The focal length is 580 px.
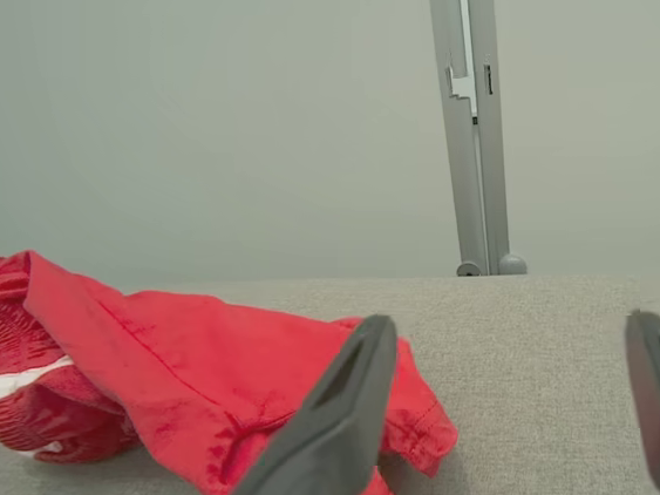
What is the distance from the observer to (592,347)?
13.36 inches

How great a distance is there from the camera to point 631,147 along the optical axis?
0.694m

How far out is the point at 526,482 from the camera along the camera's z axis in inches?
9.93

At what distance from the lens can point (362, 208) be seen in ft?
2.797

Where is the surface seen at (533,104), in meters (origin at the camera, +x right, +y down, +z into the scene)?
(0.259, -0.187, 0.722)

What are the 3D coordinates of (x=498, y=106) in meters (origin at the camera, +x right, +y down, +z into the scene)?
(0.217, -0.186, 0.738)

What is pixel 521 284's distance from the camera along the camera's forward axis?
0.460 m

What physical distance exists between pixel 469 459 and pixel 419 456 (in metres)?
0.048

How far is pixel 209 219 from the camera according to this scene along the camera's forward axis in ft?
3.082

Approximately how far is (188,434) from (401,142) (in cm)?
59.9

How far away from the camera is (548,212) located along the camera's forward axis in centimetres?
76.6

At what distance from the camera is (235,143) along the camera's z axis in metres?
0.877

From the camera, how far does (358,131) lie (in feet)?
2.659

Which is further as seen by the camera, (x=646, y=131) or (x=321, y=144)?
(x=321, y=144)

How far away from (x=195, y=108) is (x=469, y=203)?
39.6 cm

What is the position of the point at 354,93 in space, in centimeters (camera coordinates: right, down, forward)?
(3.5, -20.3, 79.3)

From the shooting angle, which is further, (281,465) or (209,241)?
(209,241)

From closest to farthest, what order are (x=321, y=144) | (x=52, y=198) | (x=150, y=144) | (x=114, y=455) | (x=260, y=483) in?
1. (x=260, y=483)
2. (x=114, y=455)
3. (x=321, y=144)
4. (x=150, y=144)
5. (x=52, y=198)

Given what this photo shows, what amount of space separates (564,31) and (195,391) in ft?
2.025

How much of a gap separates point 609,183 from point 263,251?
1.701ft

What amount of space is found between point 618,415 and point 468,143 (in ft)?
1.783

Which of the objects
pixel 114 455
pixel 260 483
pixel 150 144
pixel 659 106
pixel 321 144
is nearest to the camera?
pixel 260 483

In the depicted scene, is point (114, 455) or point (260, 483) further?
point (114, 455)
